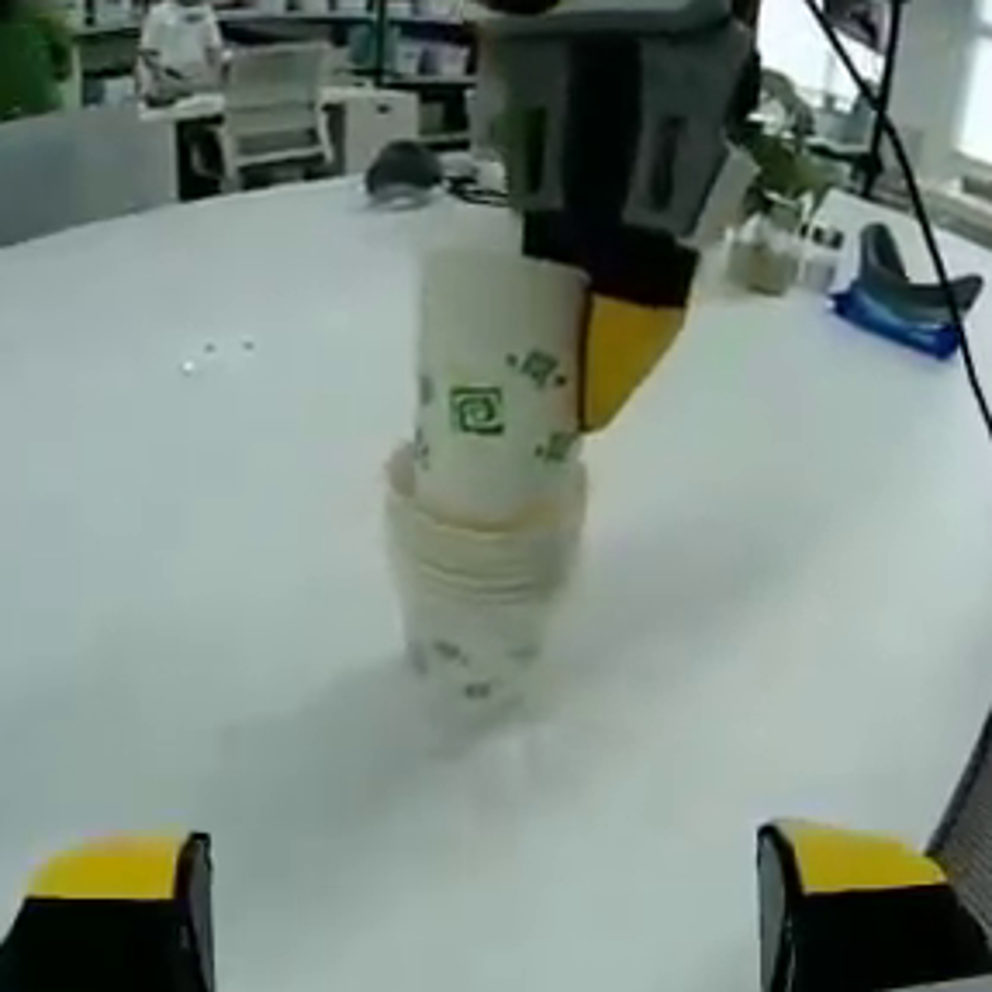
Q1. How broad is the paper cup at x=499, y=316?
A: 34.4 centimeters
B: 9.7 centimeters
C: 18.3 centimeters
D: 5.2 centimeters
A1. D

Q2. distance from camera to the paper cup at x=499, y=316?
A: 10.4 centimeters
B: 21.9 centimeters
A2. B

Q3. How much does the paper cup at x=499, y=316 measure along its longest side?
A: 3.4 centimeters
B: 9.1 centimeters
C: 2.1 centimeters
D: 5.6 centimeters
A3. B

